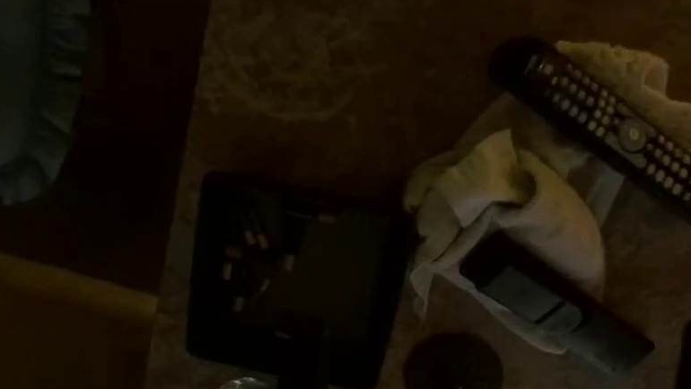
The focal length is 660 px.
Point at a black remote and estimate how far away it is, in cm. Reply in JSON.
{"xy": [537, 72], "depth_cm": 47.6}
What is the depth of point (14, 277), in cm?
117.3
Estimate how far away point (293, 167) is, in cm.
55.8
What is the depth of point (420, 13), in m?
0.51
